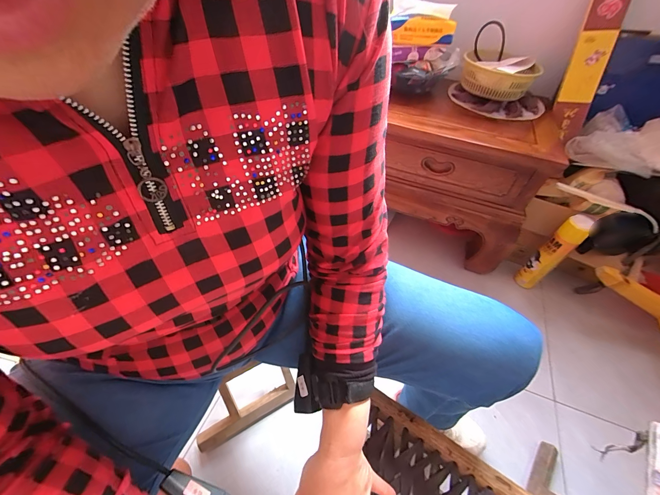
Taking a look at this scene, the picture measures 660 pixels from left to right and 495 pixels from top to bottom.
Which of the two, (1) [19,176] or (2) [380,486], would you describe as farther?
(2) [380,486]

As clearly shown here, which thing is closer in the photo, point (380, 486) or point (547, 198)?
point (380, 486)

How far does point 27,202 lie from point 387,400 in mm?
460

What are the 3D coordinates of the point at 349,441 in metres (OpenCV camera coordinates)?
(0.020, 0.204, 0.301)

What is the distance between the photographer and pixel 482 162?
0.776 metres

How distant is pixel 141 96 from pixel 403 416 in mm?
475

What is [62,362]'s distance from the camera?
298 millimetres

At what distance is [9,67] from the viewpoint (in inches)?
2.98

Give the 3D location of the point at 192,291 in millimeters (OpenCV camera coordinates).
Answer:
(-99, 32, 206)

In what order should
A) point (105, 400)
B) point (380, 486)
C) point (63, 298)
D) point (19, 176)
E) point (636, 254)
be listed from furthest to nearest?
point (636, 254)
point (380, 486)
point (105, 400)
point (63, 298)
point (19, 176)

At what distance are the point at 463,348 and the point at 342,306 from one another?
145 mm

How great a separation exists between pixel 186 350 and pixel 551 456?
81.9 centimetres

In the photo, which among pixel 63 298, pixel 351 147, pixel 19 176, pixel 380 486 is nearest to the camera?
pixel 19 176

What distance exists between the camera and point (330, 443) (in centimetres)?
30.3

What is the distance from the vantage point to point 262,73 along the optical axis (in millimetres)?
162

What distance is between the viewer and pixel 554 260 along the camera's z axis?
855 mm

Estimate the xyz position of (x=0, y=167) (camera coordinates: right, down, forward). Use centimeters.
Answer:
(-14.1, -3.4, 12.3)

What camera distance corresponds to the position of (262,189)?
19.3 cm

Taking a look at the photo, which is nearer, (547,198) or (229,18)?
(229,18)

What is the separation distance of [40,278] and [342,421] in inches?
11.09

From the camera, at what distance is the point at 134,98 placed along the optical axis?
0.137 metres

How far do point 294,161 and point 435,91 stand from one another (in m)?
1.007

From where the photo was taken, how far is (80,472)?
22.3 centimetres
